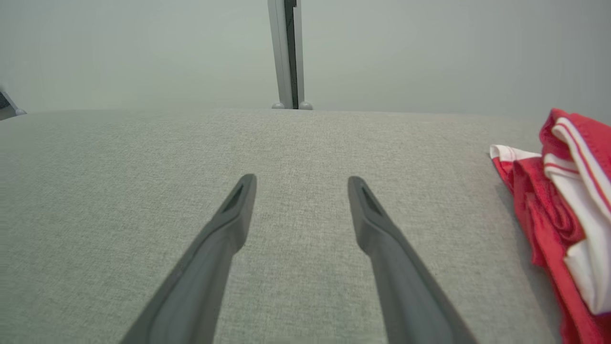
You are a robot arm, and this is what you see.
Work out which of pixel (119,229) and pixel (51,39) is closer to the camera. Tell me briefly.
Pixel (119,229) is closest.

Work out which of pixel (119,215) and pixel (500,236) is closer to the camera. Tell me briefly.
Pixel (500,236) is closest.

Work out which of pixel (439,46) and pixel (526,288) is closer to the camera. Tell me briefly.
Pixel (526,288) is closest.

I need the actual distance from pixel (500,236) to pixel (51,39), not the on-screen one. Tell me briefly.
Around 102.9 centimetres.

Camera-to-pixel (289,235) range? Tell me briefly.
Somewhere near 17.1 centimetres.

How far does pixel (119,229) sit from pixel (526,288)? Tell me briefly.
Close to 29.1 centimetres.

